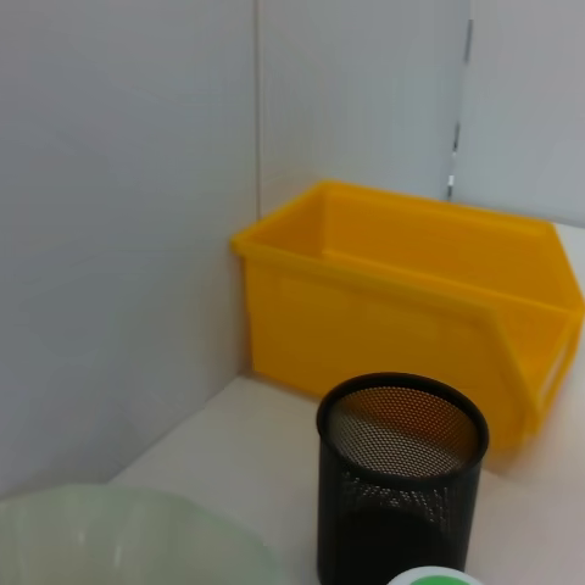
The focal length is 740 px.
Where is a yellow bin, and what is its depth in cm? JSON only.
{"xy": [369, 280], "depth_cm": 46.8}
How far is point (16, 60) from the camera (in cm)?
33.7
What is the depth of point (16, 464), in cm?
40.5
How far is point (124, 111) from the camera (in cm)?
40.3
